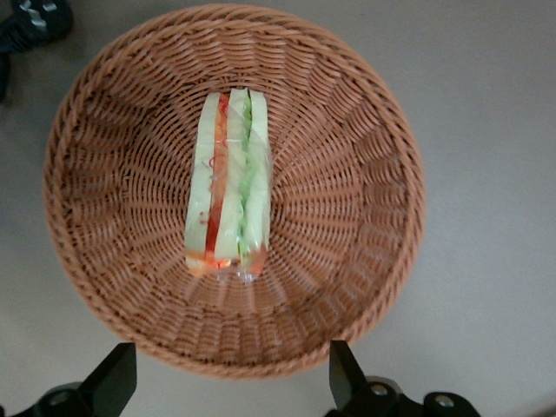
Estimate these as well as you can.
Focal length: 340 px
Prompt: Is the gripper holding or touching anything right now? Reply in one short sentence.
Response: No, the gripper is open and isn't holding anything.

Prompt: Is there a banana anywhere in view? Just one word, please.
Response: No

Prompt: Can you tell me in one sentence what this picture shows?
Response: A wrapped sandwich lies in a round woven basket on a pale grey surface, with black gripper parts at the bottom edge of the view.

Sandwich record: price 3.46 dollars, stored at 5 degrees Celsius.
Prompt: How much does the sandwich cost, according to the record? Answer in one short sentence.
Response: The sandwich costs 3.46 dollars.

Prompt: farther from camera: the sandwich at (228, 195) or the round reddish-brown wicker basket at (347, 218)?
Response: The round reddish-brown wicker basket

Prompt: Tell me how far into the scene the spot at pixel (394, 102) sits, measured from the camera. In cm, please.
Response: Roughly 24.8 cm

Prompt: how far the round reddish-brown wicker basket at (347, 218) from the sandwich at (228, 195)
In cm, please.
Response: Roughly 11.5 cm

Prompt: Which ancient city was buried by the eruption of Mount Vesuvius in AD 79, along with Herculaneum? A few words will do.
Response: The Roman city of Pompeii

